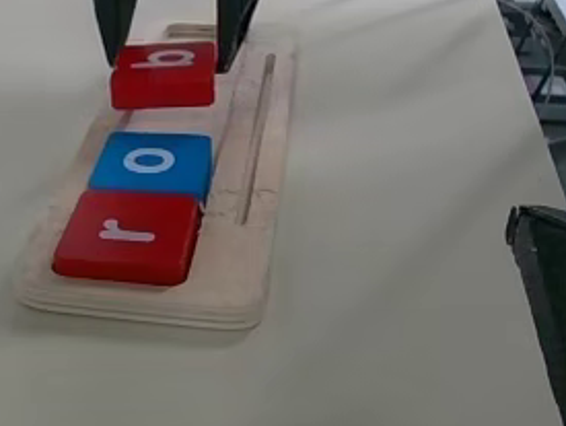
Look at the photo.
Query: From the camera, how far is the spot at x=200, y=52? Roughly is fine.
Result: Around 0.24 meters
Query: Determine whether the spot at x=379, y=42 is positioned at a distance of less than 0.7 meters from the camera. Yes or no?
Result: Yes
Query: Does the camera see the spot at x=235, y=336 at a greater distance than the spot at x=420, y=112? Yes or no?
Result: No
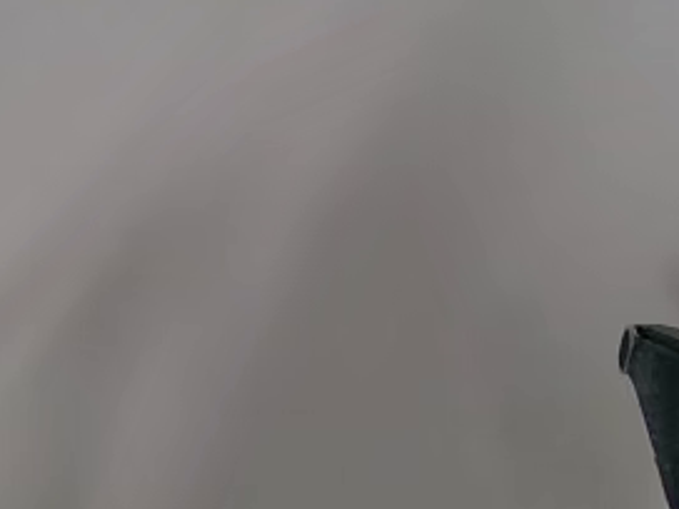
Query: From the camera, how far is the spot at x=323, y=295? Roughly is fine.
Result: Around 0.19 meters
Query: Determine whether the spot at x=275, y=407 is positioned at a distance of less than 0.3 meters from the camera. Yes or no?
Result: Yes
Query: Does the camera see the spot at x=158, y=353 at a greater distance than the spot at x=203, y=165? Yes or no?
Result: No
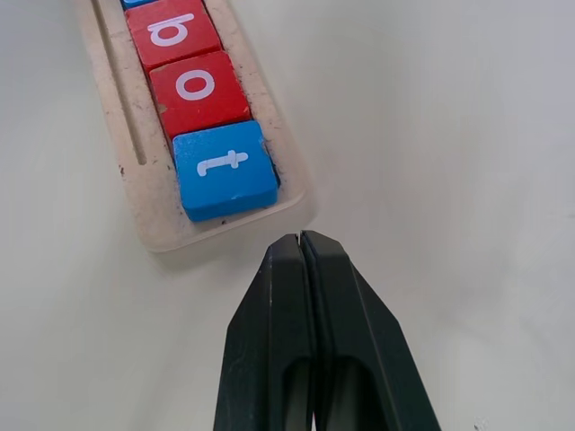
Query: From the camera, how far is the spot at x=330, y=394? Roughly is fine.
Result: Around 0.06 meters
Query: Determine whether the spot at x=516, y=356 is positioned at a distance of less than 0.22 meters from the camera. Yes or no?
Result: Yes
